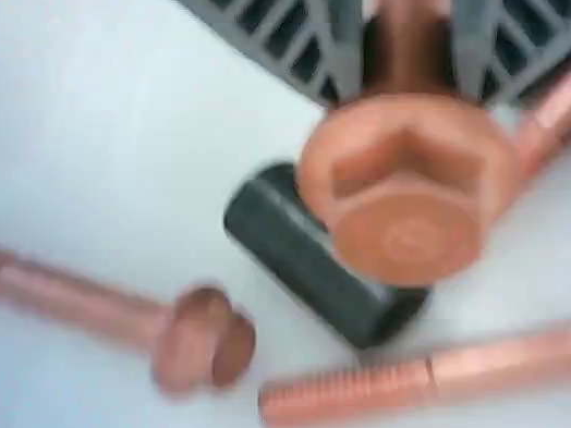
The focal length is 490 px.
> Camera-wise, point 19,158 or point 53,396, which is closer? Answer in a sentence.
Point 19,158 is nearer the lens.
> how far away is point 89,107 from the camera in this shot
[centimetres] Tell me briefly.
About 17 centimetres from the camera.
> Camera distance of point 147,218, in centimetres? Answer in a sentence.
It's roughly 18 centimetres from the lens.
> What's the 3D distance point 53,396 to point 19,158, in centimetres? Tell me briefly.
10 centimetres
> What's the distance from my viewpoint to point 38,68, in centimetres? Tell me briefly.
16 centimetres, roughly.
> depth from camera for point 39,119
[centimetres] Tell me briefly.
Depth: 17 centimetres.
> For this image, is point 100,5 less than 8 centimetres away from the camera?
no
